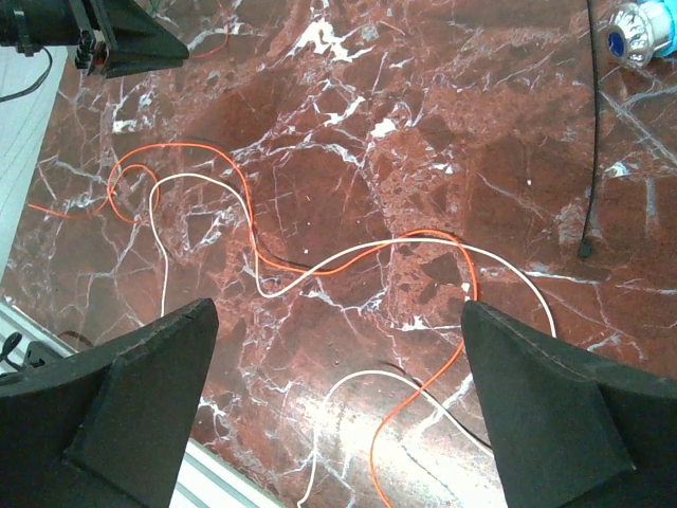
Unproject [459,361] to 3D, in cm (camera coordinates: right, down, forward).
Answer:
(8.2, 7.2, 28.8)

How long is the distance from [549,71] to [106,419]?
1.059 feet

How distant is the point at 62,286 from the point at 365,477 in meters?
0.47

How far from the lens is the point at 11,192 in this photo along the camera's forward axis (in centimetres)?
65.9

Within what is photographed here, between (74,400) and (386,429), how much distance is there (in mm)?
269

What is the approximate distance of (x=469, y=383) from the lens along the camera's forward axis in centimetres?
28.2

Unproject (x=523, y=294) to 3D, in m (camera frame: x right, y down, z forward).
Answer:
(0.121, 0.025, 0.274)

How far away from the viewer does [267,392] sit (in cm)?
36.2

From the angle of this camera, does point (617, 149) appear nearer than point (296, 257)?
Yes

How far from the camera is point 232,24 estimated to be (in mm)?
454

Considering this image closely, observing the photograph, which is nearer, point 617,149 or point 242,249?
point 617,149

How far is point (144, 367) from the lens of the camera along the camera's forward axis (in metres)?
0.09

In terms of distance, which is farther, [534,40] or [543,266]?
[534,40]

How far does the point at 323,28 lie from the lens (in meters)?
0.39

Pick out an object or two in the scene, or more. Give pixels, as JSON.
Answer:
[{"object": "orange wire", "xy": [242, 178]}, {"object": "zip tie", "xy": [597, 127]}]

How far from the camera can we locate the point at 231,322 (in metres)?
0.39

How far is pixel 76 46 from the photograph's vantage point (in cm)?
36.6

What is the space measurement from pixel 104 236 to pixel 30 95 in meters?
0.33
